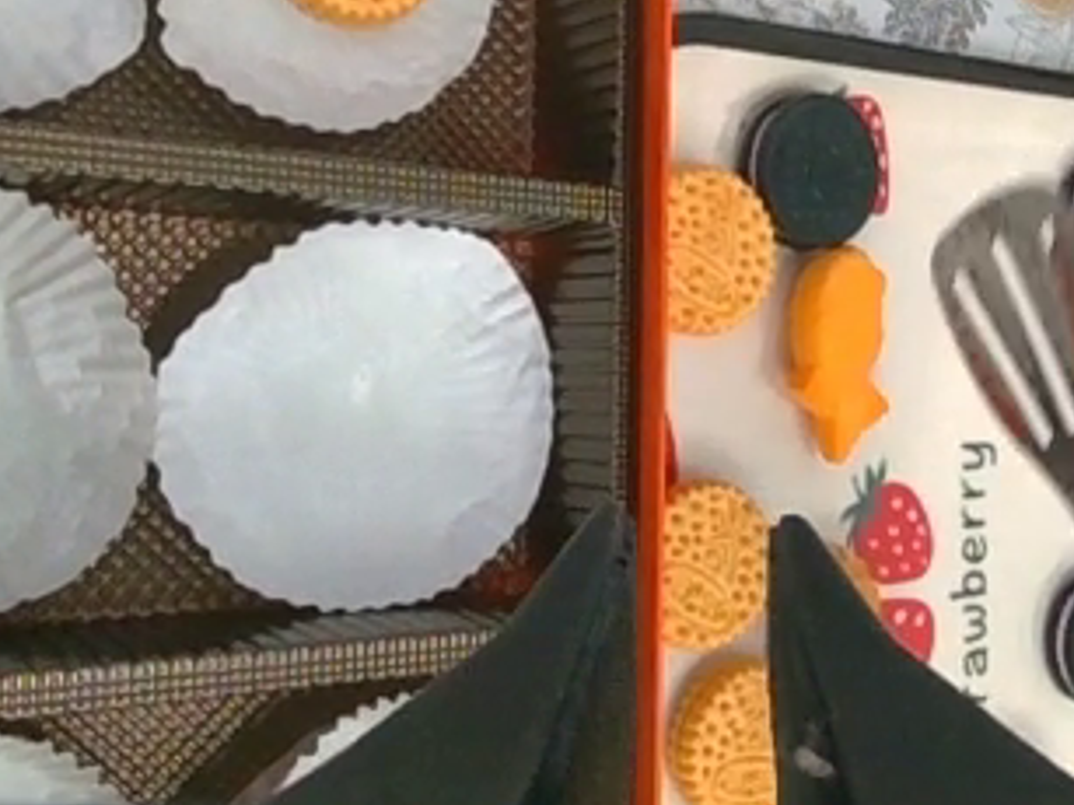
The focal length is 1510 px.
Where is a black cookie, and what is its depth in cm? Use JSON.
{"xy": [809, 148], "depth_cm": 44.7}
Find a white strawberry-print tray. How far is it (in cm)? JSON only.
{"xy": [942, 509], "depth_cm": 49.2}
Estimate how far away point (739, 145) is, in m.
0.441
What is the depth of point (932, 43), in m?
0.496
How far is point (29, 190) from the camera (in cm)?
31.0
